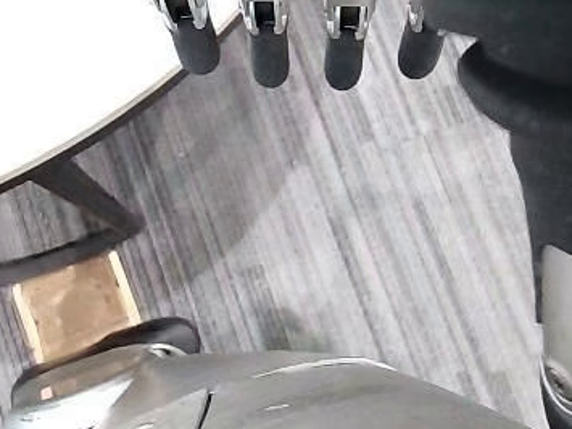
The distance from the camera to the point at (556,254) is 2.7 in.
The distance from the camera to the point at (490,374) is 23.7 in.
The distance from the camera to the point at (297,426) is 4.7 in.
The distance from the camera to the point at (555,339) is 3.0 in.
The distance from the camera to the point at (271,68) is 7.6 in.
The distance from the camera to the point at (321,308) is 22.9 in.
